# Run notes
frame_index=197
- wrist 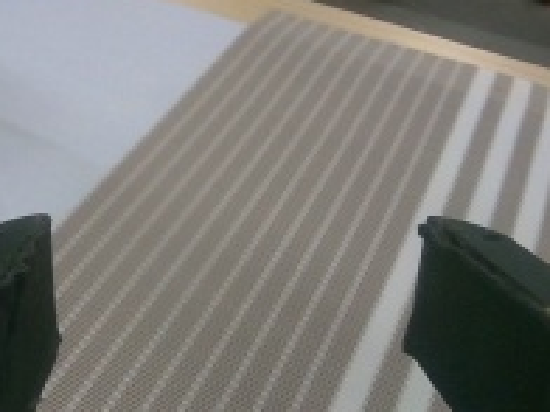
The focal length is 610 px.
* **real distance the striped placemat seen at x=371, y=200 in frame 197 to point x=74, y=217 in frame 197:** 15 centimetres
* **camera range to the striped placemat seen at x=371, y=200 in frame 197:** 33 centimetres
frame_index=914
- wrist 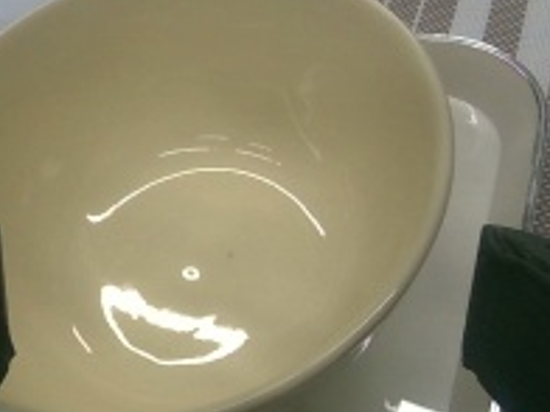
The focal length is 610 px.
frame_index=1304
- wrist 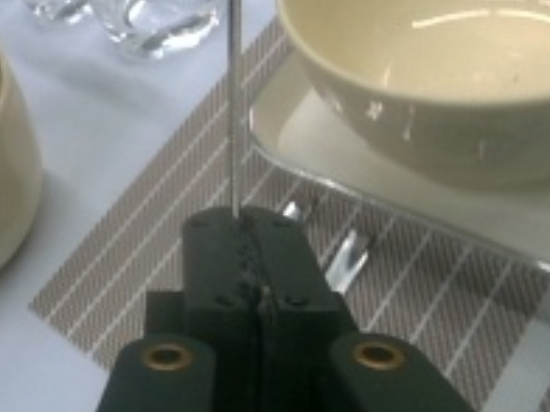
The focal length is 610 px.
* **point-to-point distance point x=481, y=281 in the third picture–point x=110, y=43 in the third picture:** 21 centimetres
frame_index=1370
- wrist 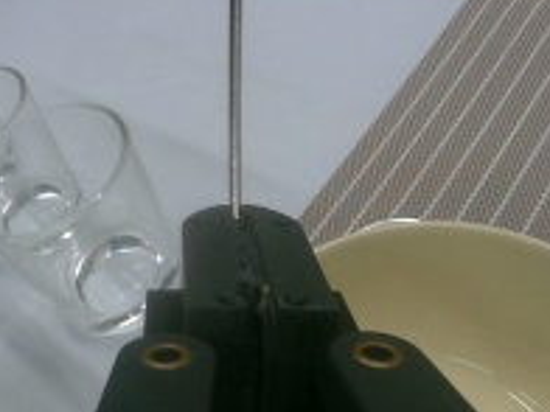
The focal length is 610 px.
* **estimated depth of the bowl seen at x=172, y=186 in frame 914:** 18 centimetres
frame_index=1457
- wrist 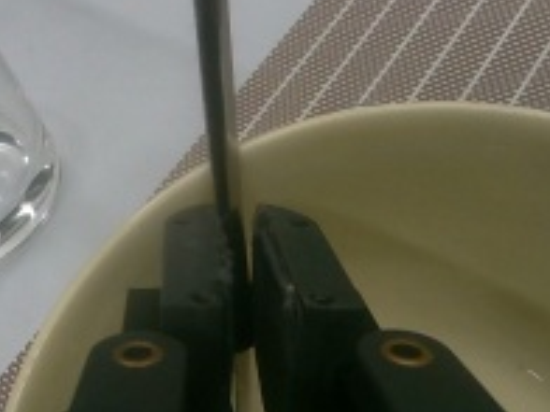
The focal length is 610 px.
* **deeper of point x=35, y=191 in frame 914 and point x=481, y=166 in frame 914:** Point x=481, y=166 in frame 914
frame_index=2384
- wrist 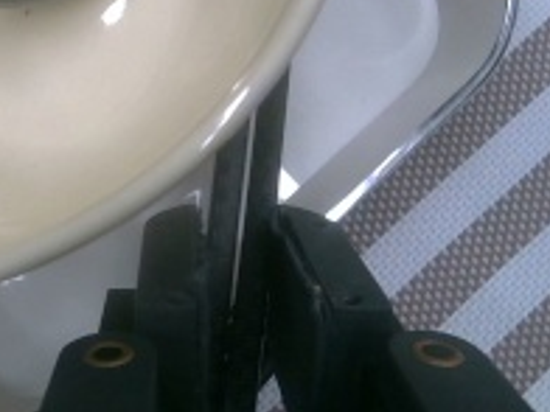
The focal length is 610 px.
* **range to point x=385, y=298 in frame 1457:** 12 centimetres
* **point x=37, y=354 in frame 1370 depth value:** 28 centimetres
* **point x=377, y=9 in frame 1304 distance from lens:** 23 centimetres
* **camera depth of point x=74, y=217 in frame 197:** 30 centimetres
